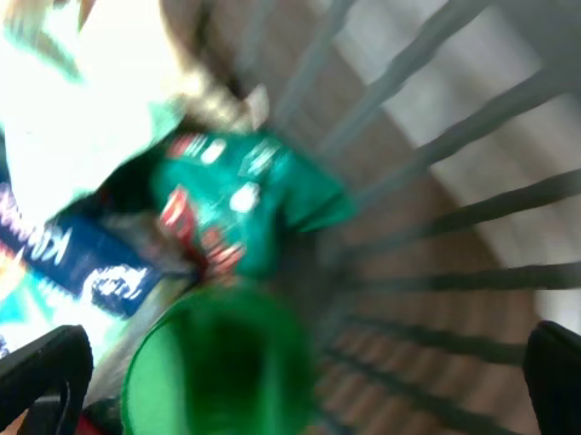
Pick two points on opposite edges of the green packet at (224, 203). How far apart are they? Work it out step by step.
Real size ≈ 8.2 cm
Opposite edges: (177, 237), (295, 152)
Size in the image = sqrt((295 - 177)^2 + (237 - 152)^2) = 145 px
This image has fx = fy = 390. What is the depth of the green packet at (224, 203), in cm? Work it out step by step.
Depth = focal length * real size / size in the image = 390 * 8.2 / 145 = 22.1 cm
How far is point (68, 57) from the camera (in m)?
0.200
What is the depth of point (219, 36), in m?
0.231
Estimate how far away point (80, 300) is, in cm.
16.8
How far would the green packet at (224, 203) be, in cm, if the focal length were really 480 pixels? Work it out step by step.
Depth = focal length * real size / size in the image = 480 * 8.2 / 145 = 27.1 cm
